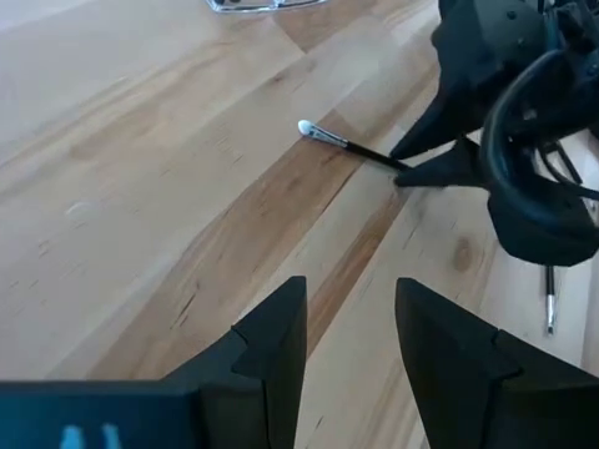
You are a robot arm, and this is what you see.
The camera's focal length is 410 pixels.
Depth estimate for the point at (230, 363), please.
a: 104 mm
b: 61 mm
=> b: 61 mm
how much further is the point at (378, 301) than the point at (477, 66) from the cam
a: 258 mm
b: 131 mm
c: 66 mm
=> c: 66 mm
For the point at (312, 265) and the point at (442, 260), whose distance to the camera is larger?
a: the point at (312, 265)
b: the point at (442, 260)
=> b: the point at (442, 260)
between the point at (91, 107) and the point at (517, 409) which is further from camera
a: the point at (517, 409)
b: the point at (91, 107)
=> b: the point at (91, 107)
Based on this photo, what's the distance between the point at (230, 363) and the point at (477, 66)?
a: 45 mm
b: 185 mm
c: 22 mm
d: 92 mm
=> b: 185 mm
how far is the point at (312, 265) from the point at (442, 260) in real life
a: 116 mm
b: 228 mm
c: 30 mm
d: 59 mm
=> a: 116 mm
What is the true 3D distance from the point at (378, 301) to the point at (517, 409)?
a: 37 mm
b: 65 mm
c: 115 mm
d: 204 mm
=> d: 204 mm
